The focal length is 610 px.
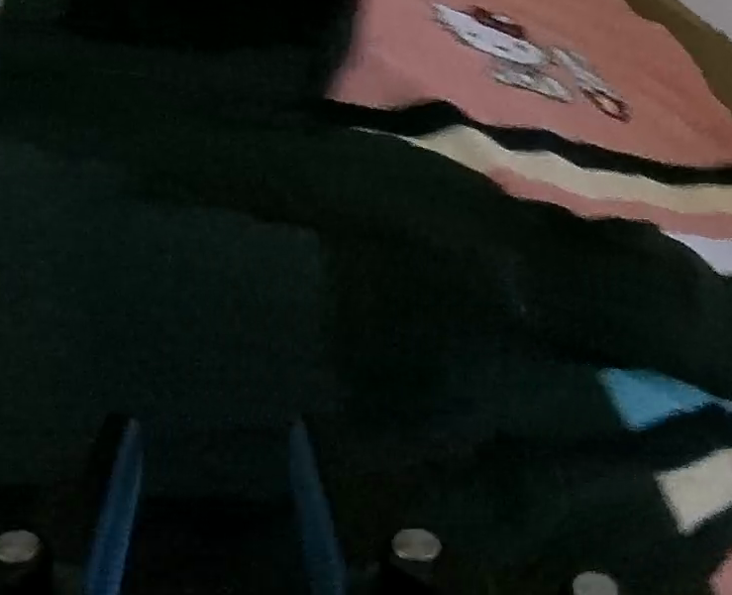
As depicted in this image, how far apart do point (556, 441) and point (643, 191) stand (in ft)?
1.29

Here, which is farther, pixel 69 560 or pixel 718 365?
pixel 718 365

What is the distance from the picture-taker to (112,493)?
8.4 cm

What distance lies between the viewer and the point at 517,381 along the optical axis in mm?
348

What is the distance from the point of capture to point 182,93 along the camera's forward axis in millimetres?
371

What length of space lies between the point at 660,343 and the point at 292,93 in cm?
31.2

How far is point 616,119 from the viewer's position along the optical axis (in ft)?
2.30

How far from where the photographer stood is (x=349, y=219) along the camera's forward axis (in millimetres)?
381

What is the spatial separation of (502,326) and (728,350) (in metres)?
0.20

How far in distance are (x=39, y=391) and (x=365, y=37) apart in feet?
1.67

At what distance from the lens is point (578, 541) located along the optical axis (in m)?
0.28

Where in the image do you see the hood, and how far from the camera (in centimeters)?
(176, 1), 42.2 centimeters

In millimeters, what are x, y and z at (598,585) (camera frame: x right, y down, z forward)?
(35, 40, 75)

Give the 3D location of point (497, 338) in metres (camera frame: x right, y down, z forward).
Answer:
(0.081, 0.025, 0.365)

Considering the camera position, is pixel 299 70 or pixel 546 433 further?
pixel 299 70

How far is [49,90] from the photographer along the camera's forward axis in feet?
1.06

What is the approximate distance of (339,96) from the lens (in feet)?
1.72

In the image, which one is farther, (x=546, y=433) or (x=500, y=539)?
(x=546, y=433)
